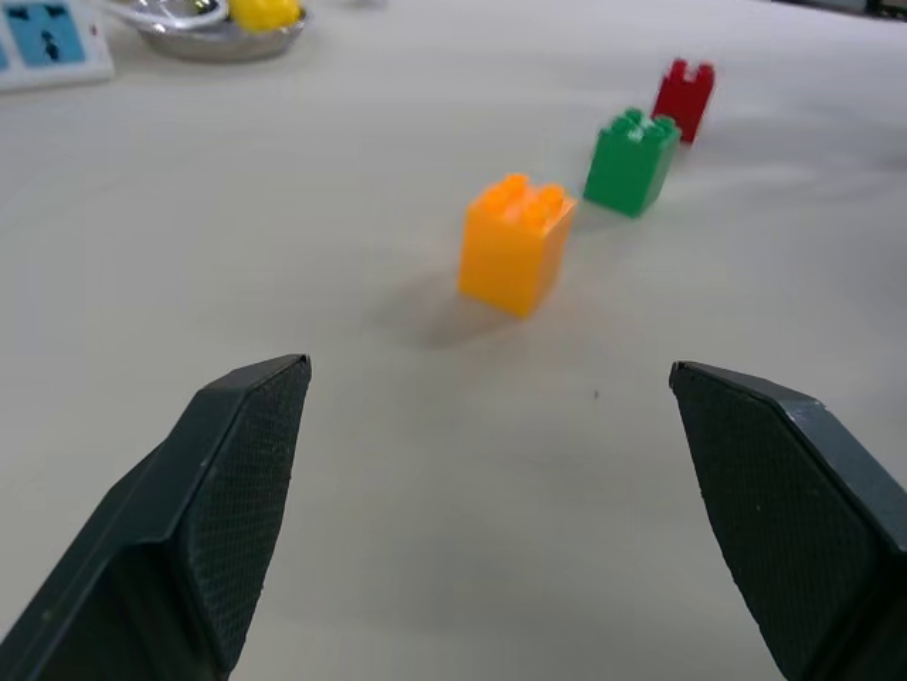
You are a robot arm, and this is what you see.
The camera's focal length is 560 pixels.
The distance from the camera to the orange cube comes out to 0.20 m.
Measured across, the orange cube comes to 0.04 m.
